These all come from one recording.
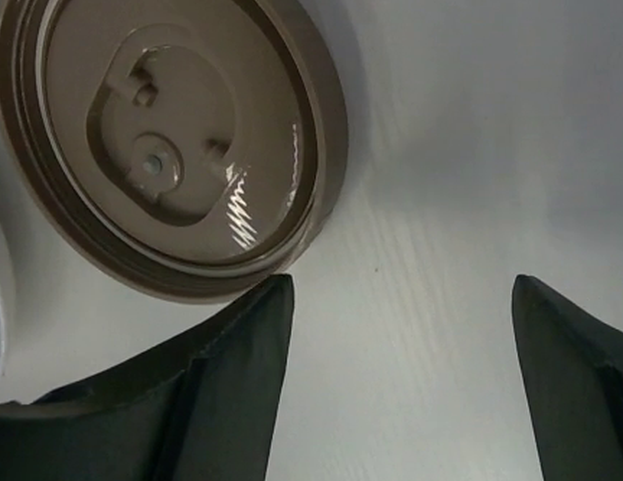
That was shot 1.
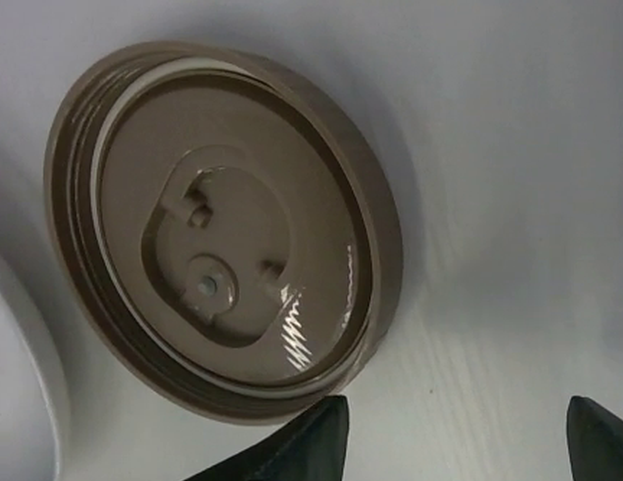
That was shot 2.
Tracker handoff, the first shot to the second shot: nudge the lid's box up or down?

down

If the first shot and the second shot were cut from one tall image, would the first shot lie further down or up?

down

